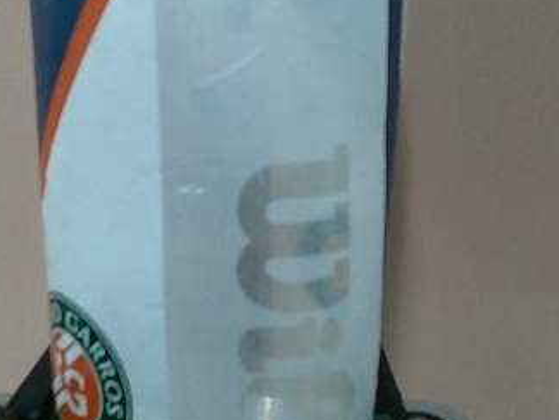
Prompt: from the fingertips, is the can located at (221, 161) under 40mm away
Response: no

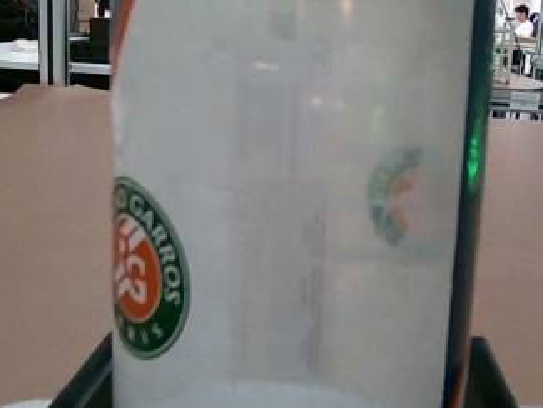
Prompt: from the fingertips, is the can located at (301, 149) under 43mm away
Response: no

